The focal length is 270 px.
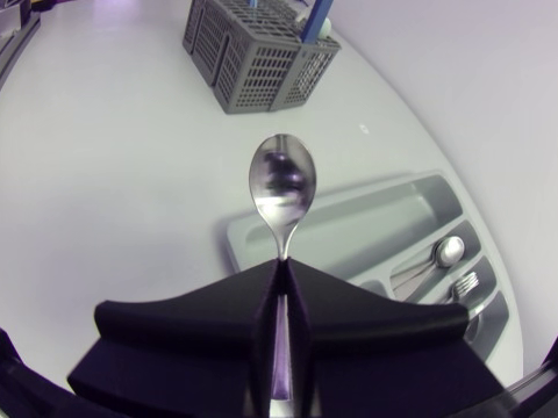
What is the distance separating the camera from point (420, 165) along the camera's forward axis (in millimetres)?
461

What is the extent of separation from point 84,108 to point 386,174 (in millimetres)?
448

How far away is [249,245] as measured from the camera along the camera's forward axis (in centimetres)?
24.2

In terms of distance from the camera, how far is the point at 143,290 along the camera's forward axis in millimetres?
192

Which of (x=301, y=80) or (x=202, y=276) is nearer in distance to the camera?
(x=202, y=276)

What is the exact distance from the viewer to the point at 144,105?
0.28m

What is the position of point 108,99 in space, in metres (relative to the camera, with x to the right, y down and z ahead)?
(-0.221, -0.138, 0.268)

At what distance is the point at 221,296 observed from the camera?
6.5 centimetres

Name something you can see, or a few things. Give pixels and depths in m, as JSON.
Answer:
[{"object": "spoon", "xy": [283, 187], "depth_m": 0.112}]

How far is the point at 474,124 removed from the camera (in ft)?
1.54

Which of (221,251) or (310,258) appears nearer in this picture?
(221,251)

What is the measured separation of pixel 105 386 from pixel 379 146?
0.47 meters

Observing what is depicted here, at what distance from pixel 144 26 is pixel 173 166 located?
1.208ft

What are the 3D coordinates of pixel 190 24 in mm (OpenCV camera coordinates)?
(-150, -302, 342)

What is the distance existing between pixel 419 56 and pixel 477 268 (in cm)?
54.7

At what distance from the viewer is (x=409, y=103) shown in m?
0.61

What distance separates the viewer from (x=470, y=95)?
1.503 feet

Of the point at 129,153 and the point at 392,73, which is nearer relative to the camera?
the point at 129,153
